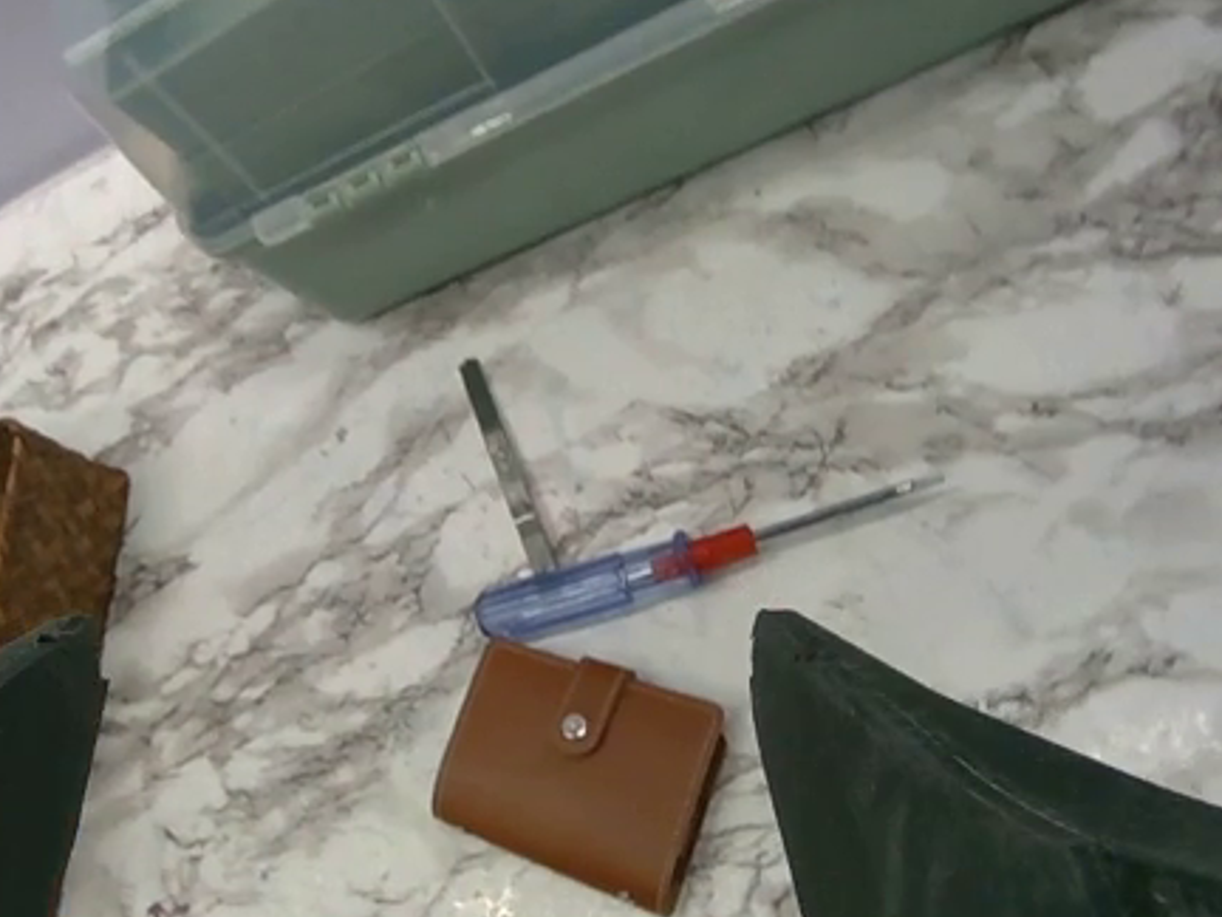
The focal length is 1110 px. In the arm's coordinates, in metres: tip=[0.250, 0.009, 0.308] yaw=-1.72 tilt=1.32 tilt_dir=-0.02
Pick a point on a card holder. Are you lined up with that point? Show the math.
Card holder: at (578, 765)
Where the gripper would land if it went straight down: (842, 850)
Gap right in the image ≈ -0.090 m
Gap up in the image ≈ 0.036 m
Image right, in the arm's axes = (cos(yaw), sin(yaw)) = (cos(-1.72), sin(-1.72)) = (-0.149, -0.989)
Image up, in the arm's axes = (-sin(yaw), cos(yaw)) = (0.989, -0.149)
Move = gap right · image right + gap up · image up = -0.090 · (-0.149, -0.989) + 0.036 · (0.989, -0.149) = (0.049, 0.084) m
Target = tip + move = (0.250, 0.009) + (0.049, 0.084) = (0.299, 0.093) m
Distance to move = √(0.049² + 0.084²) = 0.097 m
Lined up (within 0.02 m)? 0.097 ≥ 0.02, so no
